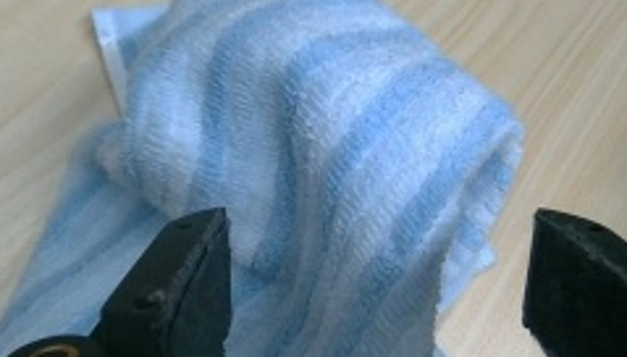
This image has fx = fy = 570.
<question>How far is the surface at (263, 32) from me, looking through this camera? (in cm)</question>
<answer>13.3 centimeters</answer>
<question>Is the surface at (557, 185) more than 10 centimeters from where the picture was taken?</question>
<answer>Yep</answer>
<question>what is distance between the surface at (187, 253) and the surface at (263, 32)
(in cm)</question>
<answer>6.7 centimeters</answer>
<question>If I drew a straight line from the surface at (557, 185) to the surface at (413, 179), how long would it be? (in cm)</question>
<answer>16.0 centimeters</answer>
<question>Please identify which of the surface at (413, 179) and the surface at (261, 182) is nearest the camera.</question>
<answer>The surface at (413, 179)</answer>
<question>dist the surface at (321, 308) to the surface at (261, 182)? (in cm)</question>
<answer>3.3 centimeters</answer>
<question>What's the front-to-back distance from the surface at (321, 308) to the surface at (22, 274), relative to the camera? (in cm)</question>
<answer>5.2 centimeters</answer>
